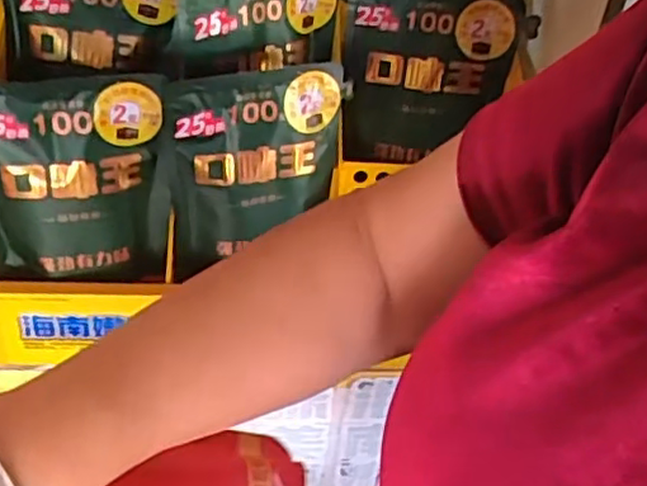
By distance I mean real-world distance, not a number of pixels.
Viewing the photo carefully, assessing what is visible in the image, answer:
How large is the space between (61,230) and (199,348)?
343mm

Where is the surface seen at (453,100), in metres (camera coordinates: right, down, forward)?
(0.124, -0.136, 0.696)

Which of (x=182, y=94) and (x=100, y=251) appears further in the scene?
(x=100, y=251)

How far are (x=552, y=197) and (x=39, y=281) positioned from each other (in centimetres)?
48.4

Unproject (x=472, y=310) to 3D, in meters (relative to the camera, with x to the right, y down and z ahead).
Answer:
(0.050, 0.023, 0.246)

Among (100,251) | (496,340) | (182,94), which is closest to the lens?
(496,340)

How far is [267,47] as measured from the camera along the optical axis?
0.66 metres

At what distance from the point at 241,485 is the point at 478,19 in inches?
18.77

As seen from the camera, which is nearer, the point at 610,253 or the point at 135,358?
the point at 610,253

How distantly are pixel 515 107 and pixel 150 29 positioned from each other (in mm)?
458

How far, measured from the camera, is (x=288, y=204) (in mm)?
661

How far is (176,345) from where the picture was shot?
0.30m

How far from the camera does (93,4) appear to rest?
641 mm

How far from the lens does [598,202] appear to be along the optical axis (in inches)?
8.37

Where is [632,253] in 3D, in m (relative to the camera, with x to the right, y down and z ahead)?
(0.088, 0.003, 0.208)

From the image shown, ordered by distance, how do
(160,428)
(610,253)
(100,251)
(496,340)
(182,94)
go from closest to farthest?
(610,253), (496,340), (160,428), (182,94), (100,251)

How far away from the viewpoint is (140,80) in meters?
0.56

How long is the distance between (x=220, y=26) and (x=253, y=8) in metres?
0.04

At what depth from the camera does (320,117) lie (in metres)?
0.64

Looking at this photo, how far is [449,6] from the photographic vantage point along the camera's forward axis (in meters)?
0.66

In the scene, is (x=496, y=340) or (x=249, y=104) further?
(x=249, y=104)

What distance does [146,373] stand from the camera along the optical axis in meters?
0.30

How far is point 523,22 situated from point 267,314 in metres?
0.45
